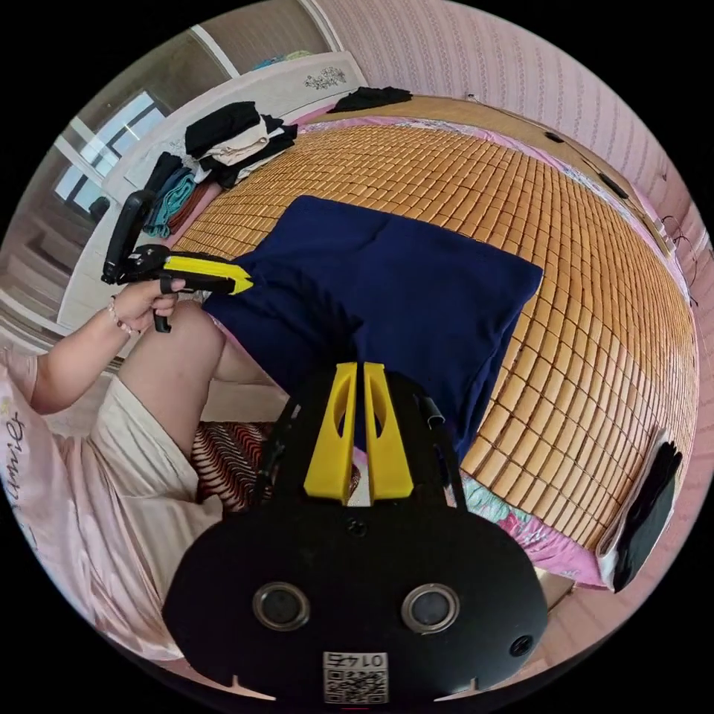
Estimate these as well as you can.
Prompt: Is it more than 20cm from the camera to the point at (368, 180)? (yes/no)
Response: yes

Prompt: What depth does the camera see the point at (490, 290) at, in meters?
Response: about 0.207m

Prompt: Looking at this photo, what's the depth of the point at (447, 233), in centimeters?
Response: about 24.2cm

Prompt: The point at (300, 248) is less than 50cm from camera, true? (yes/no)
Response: yes

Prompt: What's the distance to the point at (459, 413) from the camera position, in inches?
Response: about 7.5in

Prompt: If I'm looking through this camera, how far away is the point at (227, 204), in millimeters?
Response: about 460mm

